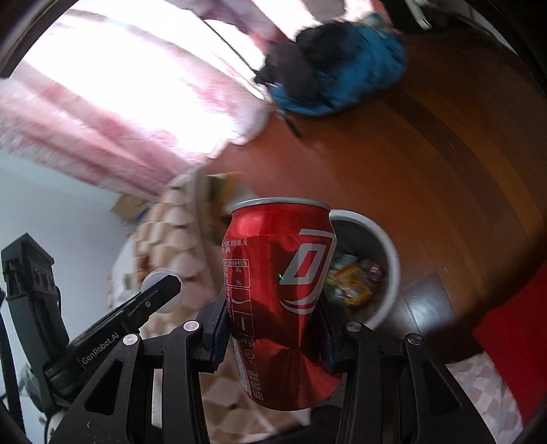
Is pixel <232, 170> set back farther from the camera than the dented red soda can near <276, 296>? Return a boolean. true
Is pixel <367, 339> set back farther from the camera than the bin near <390, 259>? Return a boolean. false
Is pixel <292, 132> set back farther from the camera than pixel <232, 156>? Return a boolean. false
Is pixel <248, 85> set back farther from the camera than pixel <241, 262>? Return a boolean. true
Give me the range from the camera to pixel <312, 324>. Tell me briefly. Roughly 8.6 centimeters.
Determine the distance from the dented red soda can near <276, 296> to pixel <367, 339>. Tell me briefly. Around 4.0 centimeters, point to point.
Measure how far pixel <241, 262> and pixel <312, 324> are from each other. Tell me briefly. roughly 4.2 centimeters
